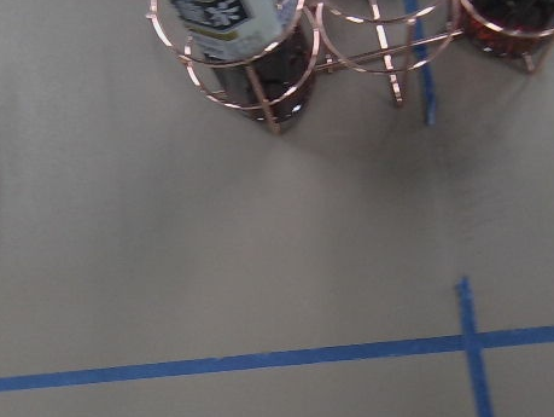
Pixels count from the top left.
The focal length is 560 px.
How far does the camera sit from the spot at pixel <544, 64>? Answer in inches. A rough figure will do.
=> roughly 15 in
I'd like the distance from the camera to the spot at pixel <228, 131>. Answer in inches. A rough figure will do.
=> roughly 17 in
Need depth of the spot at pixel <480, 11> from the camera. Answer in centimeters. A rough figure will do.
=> roughly 35 cm
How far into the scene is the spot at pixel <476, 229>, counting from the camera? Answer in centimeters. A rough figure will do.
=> roughly 37 cm
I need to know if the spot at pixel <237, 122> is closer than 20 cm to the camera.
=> no
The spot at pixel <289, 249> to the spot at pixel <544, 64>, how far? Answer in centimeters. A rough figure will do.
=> roughly 21 cm
